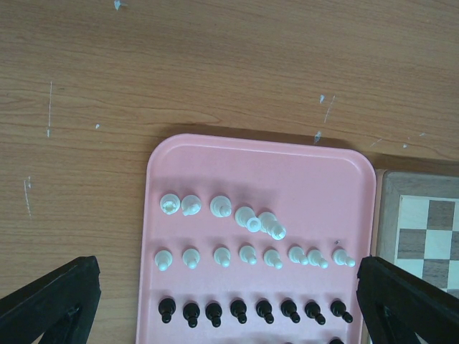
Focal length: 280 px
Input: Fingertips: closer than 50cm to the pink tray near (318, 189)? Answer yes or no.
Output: Yes.
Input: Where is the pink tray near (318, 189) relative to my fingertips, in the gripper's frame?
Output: Right: 8.9cm, down: 6.0cm, forward: 17.5cm.
